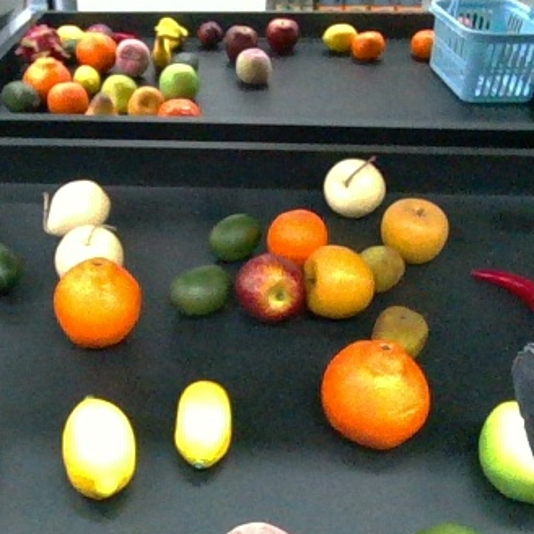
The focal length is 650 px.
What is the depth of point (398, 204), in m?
0.88
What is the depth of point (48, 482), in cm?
58.1
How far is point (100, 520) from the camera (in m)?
0.55
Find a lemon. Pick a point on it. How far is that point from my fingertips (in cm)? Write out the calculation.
Where the fingertips would meet: pixel (242, 366), depth: about 10.0 cm
Lemon: pixel (100, 456), depth: about 54.9 cm
Ahead = object depth - fingertip depth = 54.9 - 10.0 = 44.9 cm
Right of the fingertips: about -8.6 cm
Down from the fingertips: about 17.7 cm
Distance = sqrt(ahead^2 + right^2 + down^2) = sqrt(44.9^2 + (-8.6)^2 + 17.7^2) = 49.0 cm
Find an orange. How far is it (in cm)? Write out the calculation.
Position in the image: (375, 385)
Edge pixels: (335, 356), (414, 434)
Size in the image = sqrt((414 - 335)^2 + (434 - 356)^2) = 111 px
True size: about 9.7 cm
Distance from the camera = focal length * true size / size in the image = 650 * 9.7 / 111 = 56.8 cm
